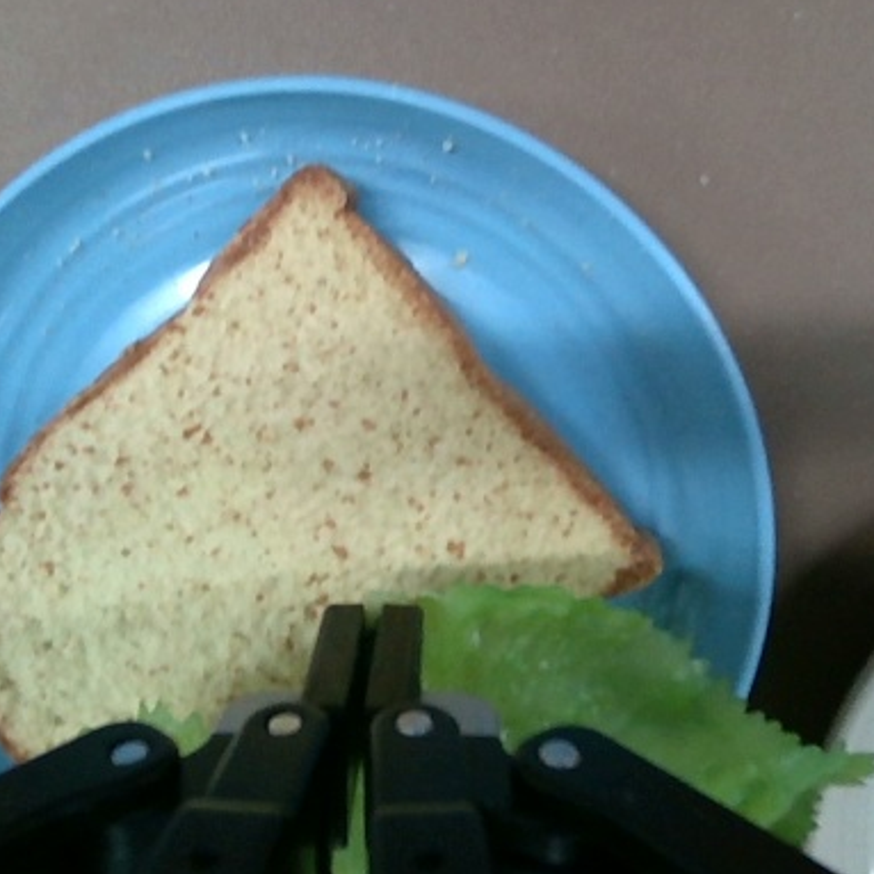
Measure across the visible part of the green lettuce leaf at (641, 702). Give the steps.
Real size ≈ 8.0 cm
Edges: (425, 629), (866, 779)
Apparent size = √((866 - 425)² + (779 - 629)²) = 466 px
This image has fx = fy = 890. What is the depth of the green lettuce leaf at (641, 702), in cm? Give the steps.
Depth = focal length × real size / apparent size = 890 × 8.0 / 466 = 15.3 cm
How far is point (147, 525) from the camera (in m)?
0.19
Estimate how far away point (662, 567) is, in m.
0.20
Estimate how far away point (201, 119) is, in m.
0.19
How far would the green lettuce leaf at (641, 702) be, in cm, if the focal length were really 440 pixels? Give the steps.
Depth = focal length × real size / apparent size = 440 × 8.0 / 466 = 7.6 cm
